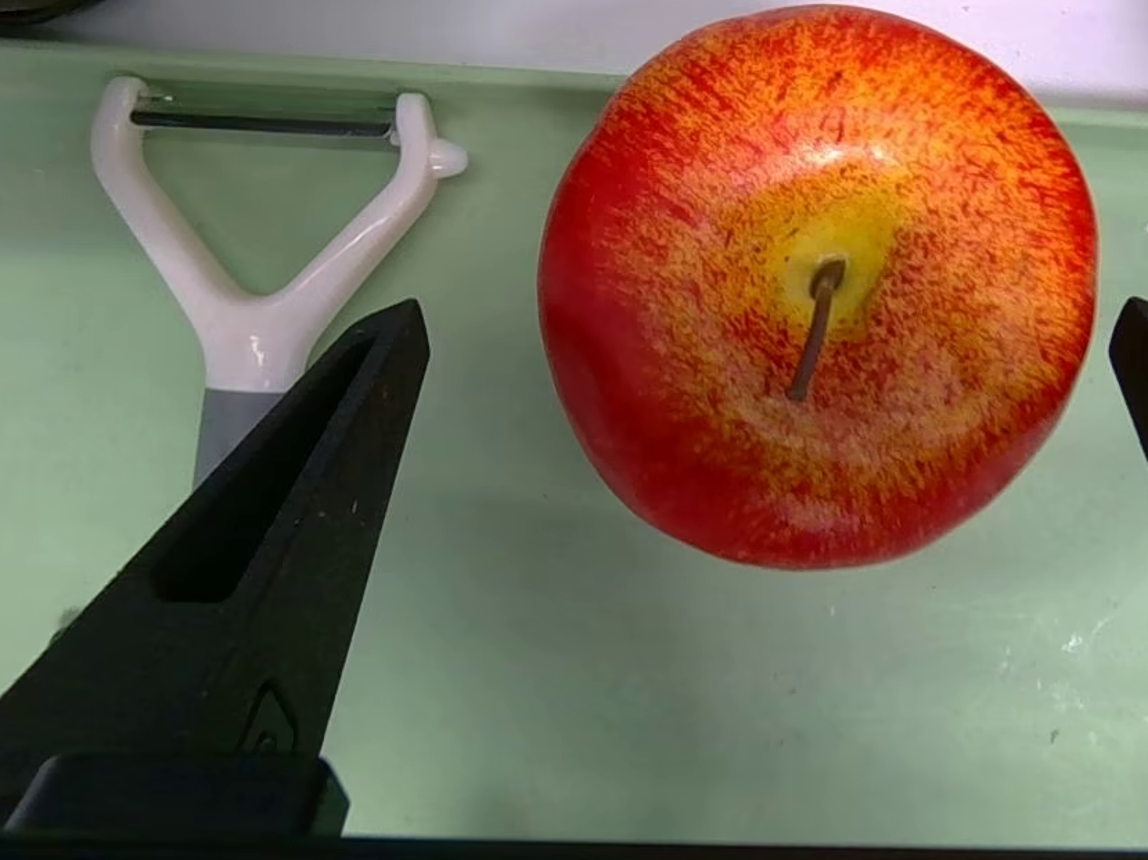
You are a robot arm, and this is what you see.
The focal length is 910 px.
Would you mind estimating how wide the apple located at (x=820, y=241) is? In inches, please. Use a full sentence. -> Side to side, the width of the apple located at (x=820, y=241) is about 3 inches.
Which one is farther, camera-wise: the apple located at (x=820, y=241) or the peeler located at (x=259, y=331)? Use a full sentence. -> Given the apple located at (x=820, y=241) and the peeler located at (x=259, y=331), the farther one from the lens is the peeler.
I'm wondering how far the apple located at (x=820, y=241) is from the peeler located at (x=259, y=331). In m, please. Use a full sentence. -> The peeler located at (x=259, y=331) and the apple located at (x=820, y=241) sit about 0.12 metres from each other.
